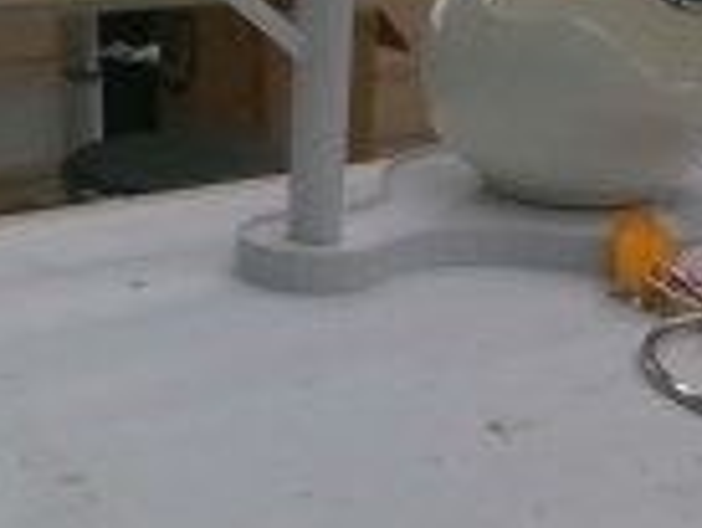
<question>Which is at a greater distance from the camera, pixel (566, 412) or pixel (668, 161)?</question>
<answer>pixel (668, 161)</answer>
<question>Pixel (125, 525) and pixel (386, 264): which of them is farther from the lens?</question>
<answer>pixel (386, 264)</answer>
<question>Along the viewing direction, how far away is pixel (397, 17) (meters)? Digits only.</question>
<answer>3.140</answer>
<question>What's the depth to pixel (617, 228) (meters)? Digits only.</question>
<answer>0.423</answer>
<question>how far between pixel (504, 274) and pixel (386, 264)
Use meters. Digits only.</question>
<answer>0.047</answer>
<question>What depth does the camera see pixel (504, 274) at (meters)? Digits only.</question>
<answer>0.427</answer>
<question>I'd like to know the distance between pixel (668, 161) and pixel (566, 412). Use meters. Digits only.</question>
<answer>0.180</answer>
